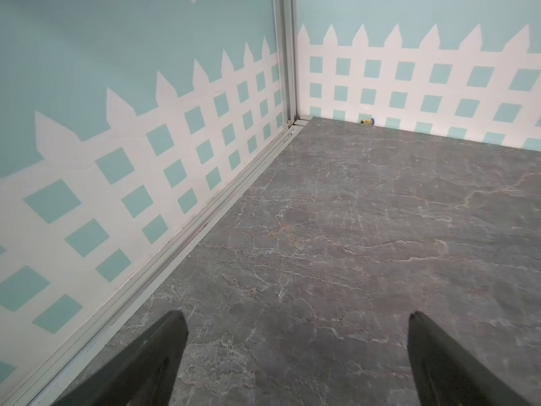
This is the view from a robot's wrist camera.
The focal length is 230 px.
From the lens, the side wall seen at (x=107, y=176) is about 26.6 centimetres away.
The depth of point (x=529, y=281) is 19.5 centimetres.
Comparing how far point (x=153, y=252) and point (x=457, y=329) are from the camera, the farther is point (x=153, y=252).
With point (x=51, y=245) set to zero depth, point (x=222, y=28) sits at 9.7 centimetres.
